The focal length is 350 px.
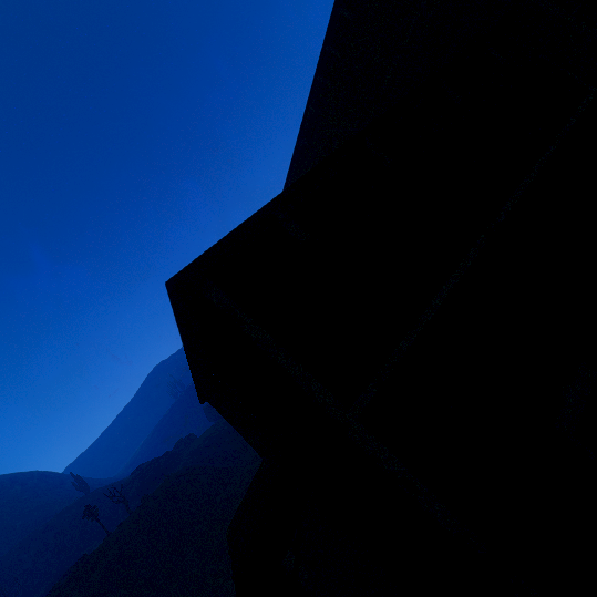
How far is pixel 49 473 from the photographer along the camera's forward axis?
71.2m

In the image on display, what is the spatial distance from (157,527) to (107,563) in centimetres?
355

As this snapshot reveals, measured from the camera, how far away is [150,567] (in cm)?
2296

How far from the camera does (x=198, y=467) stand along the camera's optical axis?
35950 millimetres

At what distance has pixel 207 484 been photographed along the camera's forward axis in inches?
1258

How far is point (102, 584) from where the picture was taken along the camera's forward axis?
72.3 feet

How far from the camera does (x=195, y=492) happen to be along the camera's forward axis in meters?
30.9

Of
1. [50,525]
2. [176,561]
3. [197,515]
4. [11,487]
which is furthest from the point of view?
[11,487]

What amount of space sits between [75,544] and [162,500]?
23.9 meters

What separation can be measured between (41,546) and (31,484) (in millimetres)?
27556

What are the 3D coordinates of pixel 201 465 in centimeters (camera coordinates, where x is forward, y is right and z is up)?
(3693, -1036, -1753)

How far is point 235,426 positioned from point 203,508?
21.6 m

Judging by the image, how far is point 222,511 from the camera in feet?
88.1

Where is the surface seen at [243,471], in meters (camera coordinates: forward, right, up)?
(32.65, -5.28, -15.89)

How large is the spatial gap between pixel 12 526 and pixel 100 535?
59.0ft

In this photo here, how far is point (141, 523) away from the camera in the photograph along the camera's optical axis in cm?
2812

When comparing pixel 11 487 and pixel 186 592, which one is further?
pixel 11 487

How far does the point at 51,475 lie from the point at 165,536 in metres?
62.4

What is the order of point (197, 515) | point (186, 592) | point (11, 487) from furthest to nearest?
point (11, 487), point (197, 515), point (186, 592)

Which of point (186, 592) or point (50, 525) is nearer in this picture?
point (186, 592)

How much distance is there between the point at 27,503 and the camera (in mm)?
57933

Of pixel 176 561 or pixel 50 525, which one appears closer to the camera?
pixel 176 561

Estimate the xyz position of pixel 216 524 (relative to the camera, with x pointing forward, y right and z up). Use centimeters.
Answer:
(2577, -606, -1631)
